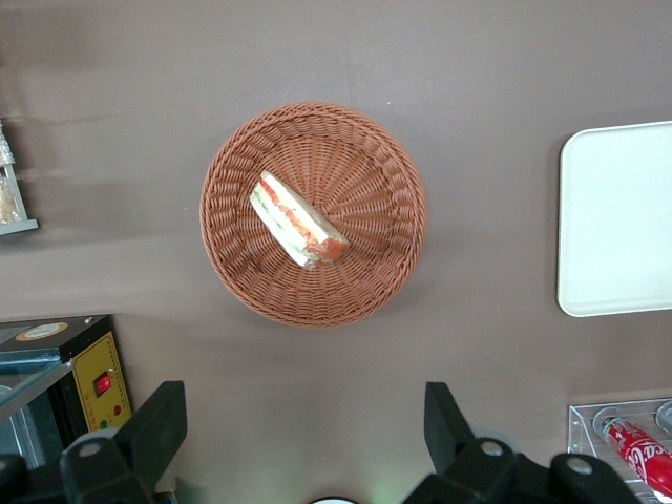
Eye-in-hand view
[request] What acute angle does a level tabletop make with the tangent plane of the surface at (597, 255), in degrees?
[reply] 0°
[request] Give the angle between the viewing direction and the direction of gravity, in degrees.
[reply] 13°
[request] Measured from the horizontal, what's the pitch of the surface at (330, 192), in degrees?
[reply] 3°
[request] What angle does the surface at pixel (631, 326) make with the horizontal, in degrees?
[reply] 0°
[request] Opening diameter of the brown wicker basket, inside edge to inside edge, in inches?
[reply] 10.8 inches
